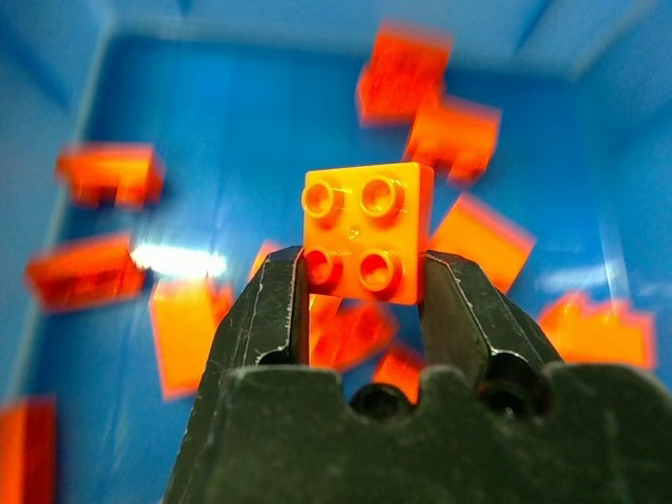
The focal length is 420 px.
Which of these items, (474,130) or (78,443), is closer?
(78,443)

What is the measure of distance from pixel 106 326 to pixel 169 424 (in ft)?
0.139

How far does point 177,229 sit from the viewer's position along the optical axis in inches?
6.57

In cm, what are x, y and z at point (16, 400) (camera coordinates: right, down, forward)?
(-10.4, 5.0, 13.6)

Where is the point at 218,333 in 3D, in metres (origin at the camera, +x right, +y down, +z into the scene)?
(-0.019, 0.014, 0.070)

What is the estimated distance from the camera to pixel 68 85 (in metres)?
0.163

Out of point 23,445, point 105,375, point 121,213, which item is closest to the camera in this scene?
point 23,445

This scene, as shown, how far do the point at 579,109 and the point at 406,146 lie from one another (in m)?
0.092

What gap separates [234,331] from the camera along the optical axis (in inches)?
2.76

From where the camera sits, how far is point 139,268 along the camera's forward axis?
155mm

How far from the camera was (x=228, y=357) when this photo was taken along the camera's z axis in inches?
2.57

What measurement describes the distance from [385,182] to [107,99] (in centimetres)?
14.7

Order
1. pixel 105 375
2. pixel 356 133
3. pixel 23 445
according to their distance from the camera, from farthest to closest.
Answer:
pixel 356 133, pixel 105 375, pixel 23 445

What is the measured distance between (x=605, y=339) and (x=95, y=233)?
0.634 feet

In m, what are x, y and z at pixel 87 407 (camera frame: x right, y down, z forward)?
(-0.083, 0.054, 0.140)

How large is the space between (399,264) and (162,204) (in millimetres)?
114

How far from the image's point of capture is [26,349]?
142 mm

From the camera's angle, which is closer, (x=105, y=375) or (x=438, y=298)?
(x=438, y=298)

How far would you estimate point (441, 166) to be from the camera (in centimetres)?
18.0

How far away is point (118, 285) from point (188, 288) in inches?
0.98

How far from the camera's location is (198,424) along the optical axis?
6.3 centimetres

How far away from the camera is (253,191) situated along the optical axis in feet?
0.586

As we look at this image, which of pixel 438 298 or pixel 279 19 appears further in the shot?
pixel 279 19
